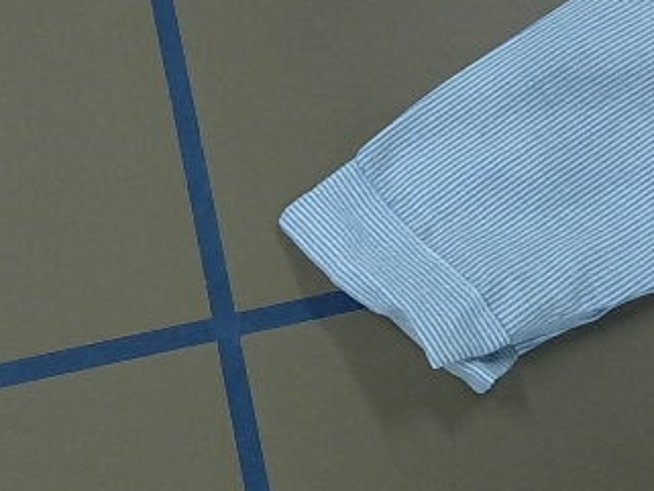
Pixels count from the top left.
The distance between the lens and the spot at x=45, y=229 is 16.0 inches.
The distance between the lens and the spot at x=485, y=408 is 15.7 inches.
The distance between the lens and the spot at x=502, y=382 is 15.8 inches.
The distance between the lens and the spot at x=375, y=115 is 16.7 inches.
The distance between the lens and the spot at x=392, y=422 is 15.6 inches.
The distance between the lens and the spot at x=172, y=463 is 15.3 inches.
